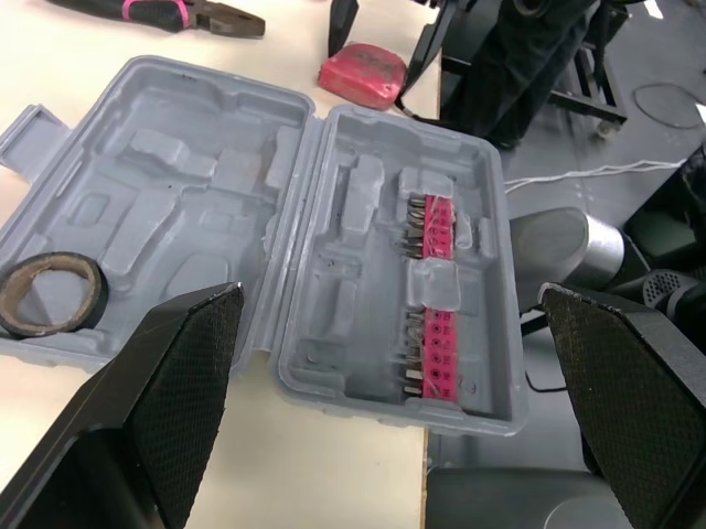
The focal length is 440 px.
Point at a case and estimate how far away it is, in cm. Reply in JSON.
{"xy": [202, 176], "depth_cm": 24.3}
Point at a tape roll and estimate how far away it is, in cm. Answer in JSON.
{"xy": [15, 283], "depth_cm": 18.8}
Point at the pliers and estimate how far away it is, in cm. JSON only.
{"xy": [172, 15], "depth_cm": 31.6}
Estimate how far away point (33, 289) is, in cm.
19.1
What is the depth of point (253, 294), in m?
0.211
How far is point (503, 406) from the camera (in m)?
0.208
